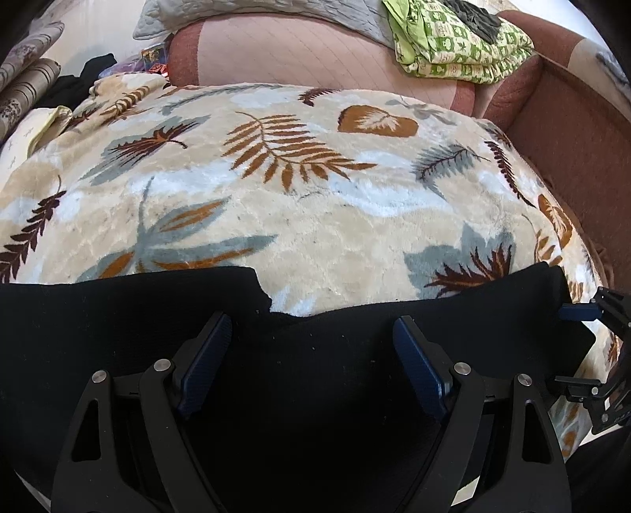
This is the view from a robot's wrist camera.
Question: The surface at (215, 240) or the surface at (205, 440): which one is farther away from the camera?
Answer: The surface at (215, 240).

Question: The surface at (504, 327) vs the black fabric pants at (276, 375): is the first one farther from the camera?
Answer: Yes.

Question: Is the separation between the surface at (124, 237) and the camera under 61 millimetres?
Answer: No.

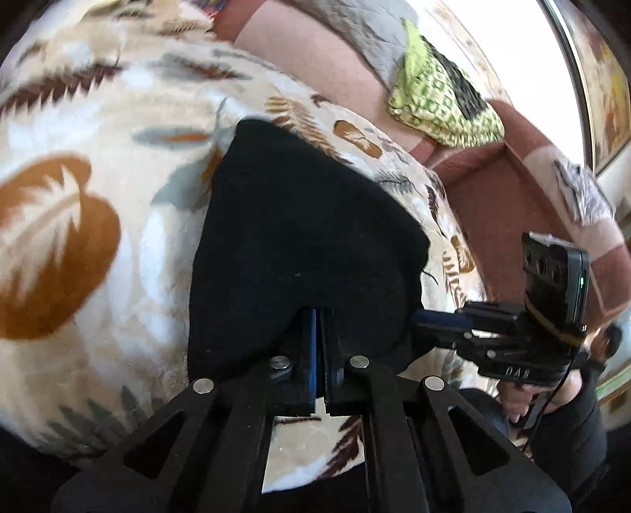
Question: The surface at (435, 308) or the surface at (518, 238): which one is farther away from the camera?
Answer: The surface at (518, 238).

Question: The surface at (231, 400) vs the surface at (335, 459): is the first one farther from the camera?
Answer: No.

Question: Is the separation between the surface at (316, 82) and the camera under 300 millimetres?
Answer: No.

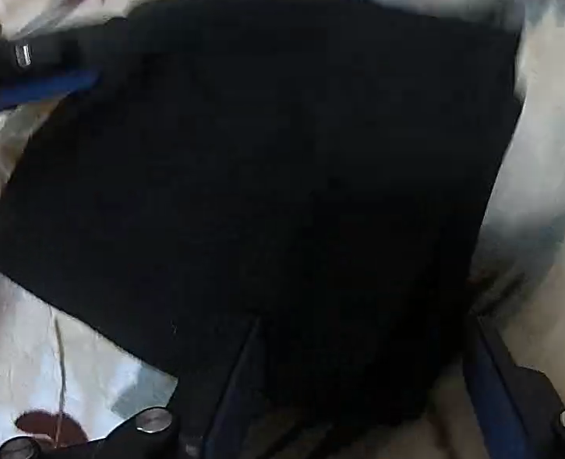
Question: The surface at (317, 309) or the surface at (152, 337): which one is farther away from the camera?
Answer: The surface at (152, 337).

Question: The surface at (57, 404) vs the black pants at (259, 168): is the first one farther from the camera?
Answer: Yes.

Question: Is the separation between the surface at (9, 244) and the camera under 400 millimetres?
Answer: Yes.

